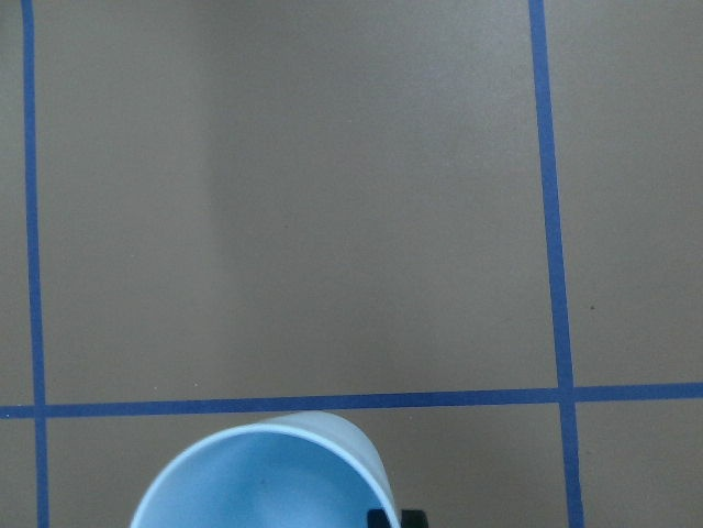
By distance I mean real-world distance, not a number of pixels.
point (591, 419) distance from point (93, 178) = 406 mm
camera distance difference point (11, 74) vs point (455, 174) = 58 mm
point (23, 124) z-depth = 411 mm
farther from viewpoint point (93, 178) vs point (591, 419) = point (93, 178)
